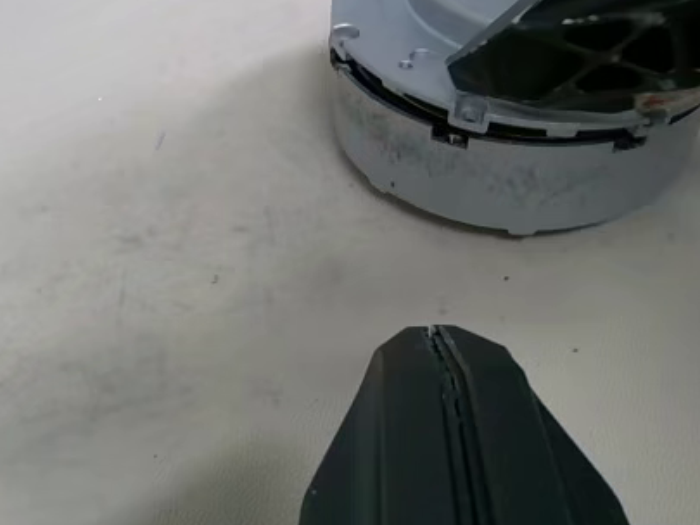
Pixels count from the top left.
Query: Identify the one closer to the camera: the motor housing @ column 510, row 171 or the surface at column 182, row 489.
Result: the surface at column 182, row 489
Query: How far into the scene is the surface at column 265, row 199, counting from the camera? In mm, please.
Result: about 160 mm
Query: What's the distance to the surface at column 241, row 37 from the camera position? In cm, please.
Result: about 20.4 cm
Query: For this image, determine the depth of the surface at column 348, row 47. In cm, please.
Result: about 14.1 cm
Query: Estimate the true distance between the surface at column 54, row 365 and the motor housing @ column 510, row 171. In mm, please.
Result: about 96 mm
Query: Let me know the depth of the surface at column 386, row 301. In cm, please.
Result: about 13.9 cm
